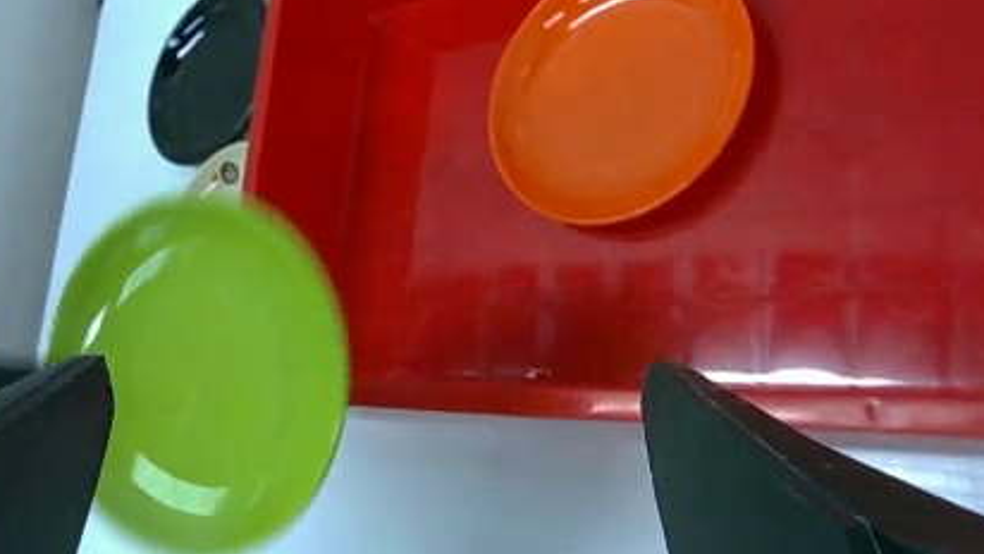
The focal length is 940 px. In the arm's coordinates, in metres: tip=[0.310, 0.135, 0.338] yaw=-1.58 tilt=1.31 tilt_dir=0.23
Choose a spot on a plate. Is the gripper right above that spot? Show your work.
Plate: at (204, 302)
Going straight down, the gripper lands at: (909, 514)
Gap right in the image ≈ -0.203 m
Gap up in the image ≈ 0.082 m
Image right, in the arm's axes = (cos(yaw), sin(yaw)) = (cos(-1.58), sin(-1.58)) = (-0.009, -1.000)
Image up, in the arm's axes = (-sin(yaw), cos(yaw)) = (1.000, -0.009)
Move = gap right × image right + gap up × image up = -0.203 × (-0.009, -1.000) + 0.082 × (1.000, -0.009) = (0.084, 0.202) m
Goal = tip + move = (0.310, 0.135) + (0.084, 0.202) = (0.394, 0.337) m
Distance to move = √(0.084² + 0.202²) = 0.219 m
Lined up (within 0.02 m)? 0.219 ≥ 0.02, so no
